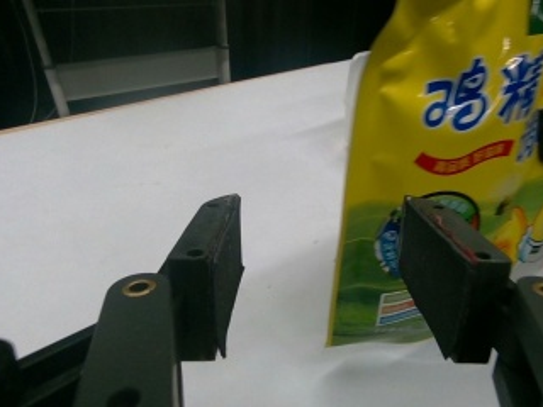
**Question:** depth of the surface at column 358, row 270
A) 8.5 in
B) 6.0 in
**Answer:** B

**Question:** The surface at column 107, row 280 and the surface at column 318, row 138: distance?
A) 30.3 in
B) 17.6 in
C) 10.3 in
D) 6.0 in
**Answer:** C

**Question:** how far apart the surface at column 508, row 48 and the surface at column 433, row 375
A) 6.4 in
B) 2.9 in
**Answer:** A

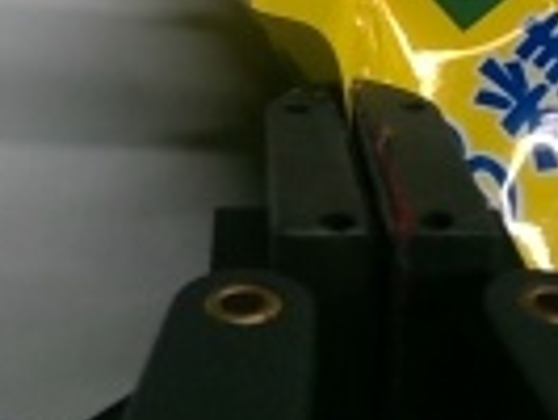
**Question:** depth of the surface at column 10, row 333
A) 8.4 in
B) 4.1 in
**Answer:** B

**Question:** The surface at column 77, row 203 and the surface at column 203, row 119: distance?
A) 1.8 in
B) 0.9 in
**Answer:** B

**Question:** how far apart the surface at column 304, row 140 and the surface at column 10, row 333
A) 3.3 in
B) 6.9 in
C) 1.6 in
**Answer:** C

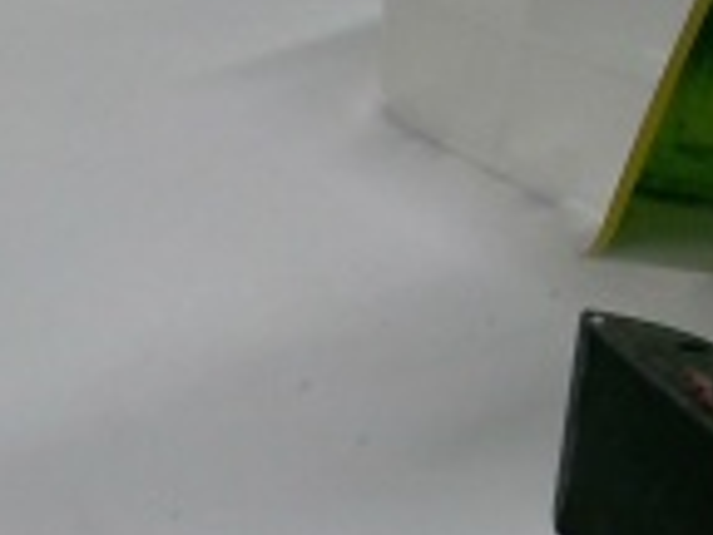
**Question:** depth of the surface at column 527, row 294
A) 6.2 in
B) 51.9 in
C) 12.6 in
D) 25.6 in
**Answer:** C

**Question:** The surface at column 398, row 497 and the surface at column 393, row 22: distance?
A) 7.2 in
B) 1.7 in
C) 3.5 in
**Answer:** A

**Question:** how far apart the surface at column 190, row 413 and the surface at column 47, row 473
A) 0.8 in
B) 1.5 in
**Answer:** B

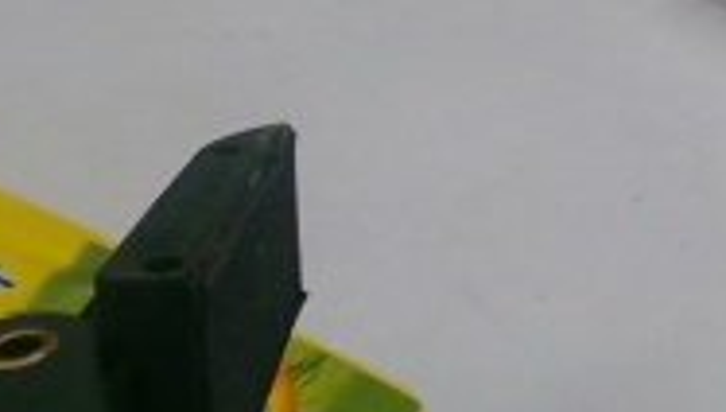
**Question:** depth of the surface at column 471, row 60
A) 12.6 in
B) 52.1 in
C) 25.6 in
D) 6.2 in
**Answer:** A

**Question:** The surface at column 359, row 285 and the surface at column 203, row 64: distance?
A) 9.3 in
B) 4.7 in
C) 1.2 in
D) 2.3 in
**Answer:** B

**Question:** how far apart the surface at column 188, row 301 and the surface at column 658, row 312
A) 7.6 in
B) 4.8 in
C) 3.1 in
**Answer:** A

